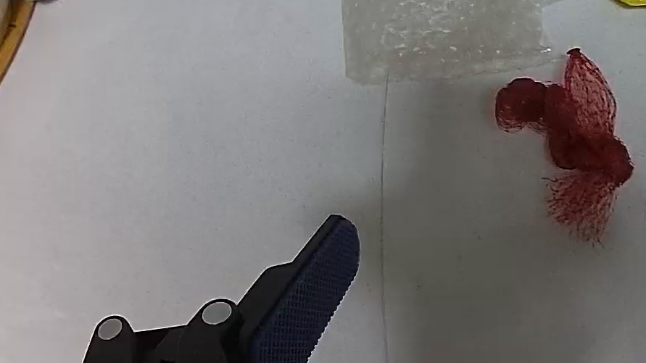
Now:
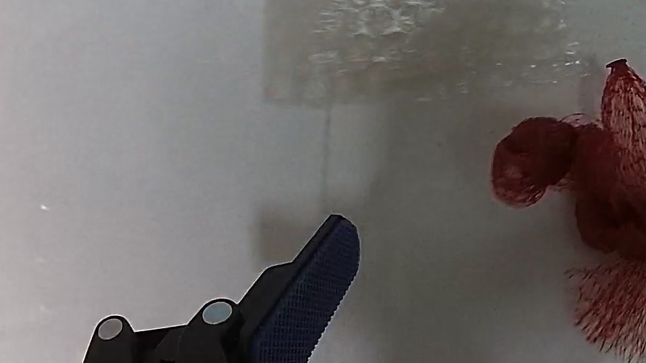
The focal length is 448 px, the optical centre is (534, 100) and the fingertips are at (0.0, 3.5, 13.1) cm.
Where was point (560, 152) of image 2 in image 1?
[536, 100]
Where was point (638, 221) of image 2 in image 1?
[589, 146]
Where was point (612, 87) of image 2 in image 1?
[571, 66]
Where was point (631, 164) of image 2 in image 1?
[586, 116]
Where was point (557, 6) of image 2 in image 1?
[536, 18]
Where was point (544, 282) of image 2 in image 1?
[527, 187]
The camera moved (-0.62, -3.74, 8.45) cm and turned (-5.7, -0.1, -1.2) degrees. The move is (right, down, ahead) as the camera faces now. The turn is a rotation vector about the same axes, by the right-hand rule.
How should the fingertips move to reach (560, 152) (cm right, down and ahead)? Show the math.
In image 1: (536, 100)
Lens distortion: small
Without the rotation = (536, 100) rotated by (5.7, 0.1, 1.2) degrees = (537, 55)
Parallax in y = 55 - 152 = -97 px
Pixels from centre = 55 - 100 = -45 px
Depth = (focal length * move down - pixels from centre * move ahead) / parallax = (448 * (-3.74) - (-45) * 8.45) / (-97) = (-1675.52 - (-380.25)) / (-97) = -1295.27 / (-97) = 13.4 cm
Right of the camera = (x - centre x) * depth / focal length = (560 - 534) * 13.4 / 448 = 0.8 cm
Down from the camera = (y - centre y) * depth / focal length = (152 - 100) * 13.4 / 448 = 1.6 cm
From the fingertips = (right, down, depth) - fingertips = (0.8, 1.6, 13.4) - (0.0, 3.5, 13.1) = (0.8, -1.9, 0.3) cm
Would the fingertips close on that exact spot? maybe
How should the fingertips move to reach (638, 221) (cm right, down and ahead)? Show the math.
In image 1: (589, 146)
Lens distortion: small
Without the rotation = (589, 146) rotated by (5.7, 0.1, 1.2) degrees = (589, 102)
Parallax in y = 102 - 221 = -119 px
Pixels from centre = 102 - 100 = 2 px
Depth = (focal length * move down - pixels from centre * move ahead) / parallax = (448 * (-3.74) - 2 * 8.45) / (-119) = (-1675.52 - 16.9) / (-119) = -1692.42 / (-119) = 14.2 cm
Right of the camera ~ 3.5 cm
Down from the camera ~ 4.0 cm
From the fingertips = (right, down, depth) - fingertips = (3.5, 4.0, 14.2) - (0.0, 3.5, 13.1) = (3.5, 0.5, 1.1) cm
Would the fingertips close on that exact spot? maybe
